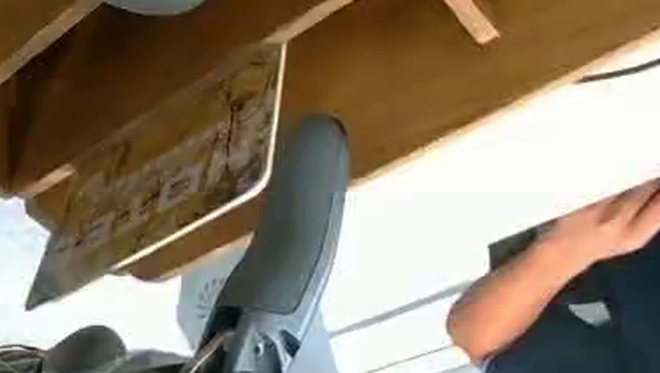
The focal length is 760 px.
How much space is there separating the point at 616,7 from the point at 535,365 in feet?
2.47

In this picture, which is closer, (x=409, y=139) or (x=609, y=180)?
(x=409, y=139)

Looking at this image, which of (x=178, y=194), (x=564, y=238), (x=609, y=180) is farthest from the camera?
(x=564, y=238)

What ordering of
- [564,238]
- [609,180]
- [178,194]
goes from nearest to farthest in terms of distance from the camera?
[178,194], [609,180], [564,238]

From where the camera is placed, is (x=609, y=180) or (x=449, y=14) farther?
(x=609, y=180)

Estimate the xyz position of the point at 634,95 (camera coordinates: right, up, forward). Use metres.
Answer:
(0.173, 0.054, 0.472)

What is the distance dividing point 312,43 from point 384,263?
468mm

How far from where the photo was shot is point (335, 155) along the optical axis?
0.483ft

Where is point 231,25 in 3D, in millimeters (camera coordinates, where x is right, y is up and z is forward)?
(-20, 32, 149)

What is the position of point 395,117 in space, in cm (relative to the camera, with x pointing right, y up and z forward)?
(1.2, 1.4, 15.6)

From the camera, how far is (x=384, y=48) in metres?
0.16

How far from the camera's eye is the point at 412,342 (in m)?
3.37

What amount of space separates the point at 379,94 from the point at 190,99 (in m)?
0.04

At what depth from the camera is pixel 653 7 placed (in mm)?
136

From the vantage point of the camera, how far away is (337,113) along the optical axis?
0.16 meters

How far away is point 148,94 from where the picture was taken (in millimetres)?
154

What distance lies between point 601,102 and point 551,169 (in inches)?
3.22

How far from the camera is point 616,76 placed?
44.3 centimetres

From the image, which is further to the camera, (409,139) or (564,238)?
(564,238)

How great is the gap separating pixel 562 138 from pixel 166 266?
14.70 inches

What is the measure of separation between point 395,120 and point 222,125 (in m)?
0.04

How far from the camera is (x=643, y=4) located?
0.449 feet

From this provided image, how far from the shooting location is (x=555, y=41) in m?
0.14
